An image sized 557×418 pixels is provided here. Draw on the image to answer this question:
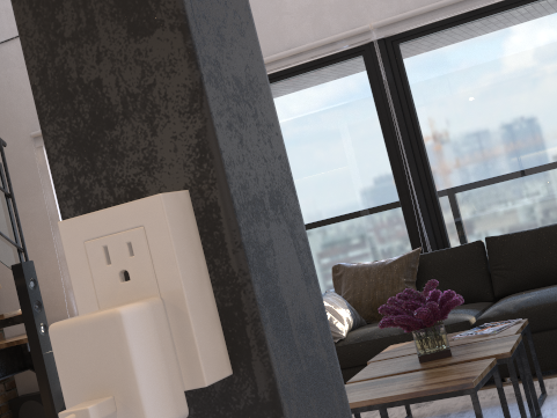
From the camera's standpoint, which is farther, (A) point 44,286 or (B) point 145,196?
(A) point 44,286

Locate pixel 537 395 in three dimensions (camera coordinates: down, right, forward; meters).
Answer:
(0.84, 1.17, 4.67)

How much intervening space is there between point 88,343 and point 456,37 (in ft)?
20.3

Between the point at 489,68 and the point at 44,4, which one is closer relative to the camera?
the point at 44,4

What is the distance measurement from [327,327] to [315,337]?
2 centimetres

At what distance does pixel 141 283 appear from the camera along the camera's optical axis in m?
0.50

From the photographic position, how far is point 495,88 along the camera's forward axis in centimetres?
635

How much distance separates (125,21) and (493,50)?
6040 millimetres

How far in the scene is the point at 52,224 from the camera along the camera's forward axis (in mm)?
7468

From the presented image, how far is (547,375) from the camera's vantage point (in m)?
5.10

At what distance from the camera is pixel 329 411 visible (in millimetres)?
571

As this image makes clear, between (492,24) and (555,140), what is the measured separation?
809 millimetres

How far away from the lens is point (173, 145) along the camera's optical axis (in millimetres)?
523

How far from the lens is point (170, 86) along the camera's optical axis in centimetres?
52

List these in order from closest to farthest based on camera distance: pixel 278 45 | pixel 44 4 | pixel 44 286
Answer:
pixel 44 4 < pixel 278 45 < pixel 44 286

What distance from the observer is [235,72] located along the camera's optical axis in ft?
1.84

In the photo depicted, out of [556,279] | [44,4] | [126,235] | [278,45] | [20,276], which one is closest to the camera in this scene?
[126,235]

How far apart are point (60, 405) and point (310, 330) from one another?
19.6 ft

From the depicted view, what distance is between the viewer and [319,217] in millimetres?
6815

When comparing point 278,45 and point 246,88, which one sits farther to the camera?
point 278,45

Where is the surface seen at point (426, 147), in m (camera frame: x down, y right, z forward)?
(-0.39, 0.94, 6.53)

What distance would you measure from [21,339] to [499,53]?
3.51 meters

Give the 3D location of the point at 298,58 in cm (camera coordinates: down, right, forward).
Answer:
(-99, 13, 669)
